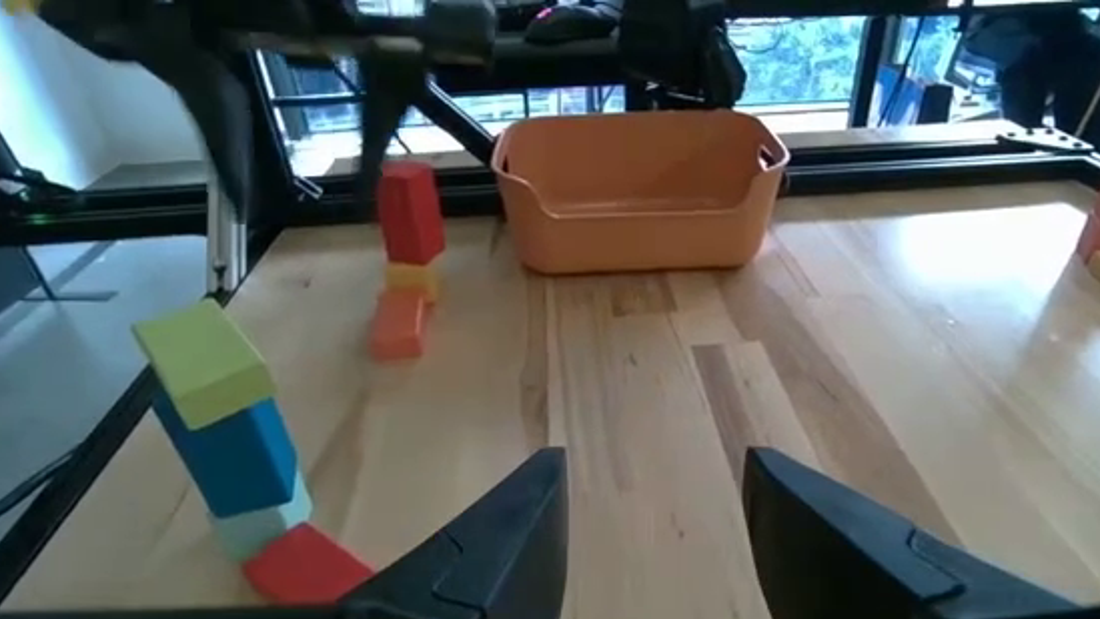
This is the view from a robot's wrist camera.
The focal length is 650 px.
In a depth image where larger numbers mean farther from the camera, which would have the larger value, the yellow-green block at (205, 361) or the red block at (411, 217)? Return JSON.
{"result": "the red block"}
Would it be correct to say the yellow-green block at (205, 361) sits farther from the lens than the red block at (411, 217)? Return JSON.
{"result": "no"}
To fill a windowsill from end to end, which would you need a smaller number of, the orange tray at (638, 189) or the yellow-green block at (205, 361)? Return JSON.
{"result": "the orange tray"}
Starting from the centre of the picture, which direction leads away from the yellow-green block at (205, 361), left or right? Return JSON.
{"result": "right"}
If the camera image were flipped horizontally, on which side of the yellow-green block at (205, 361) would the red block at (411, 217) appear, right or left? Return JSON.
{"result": "left"}
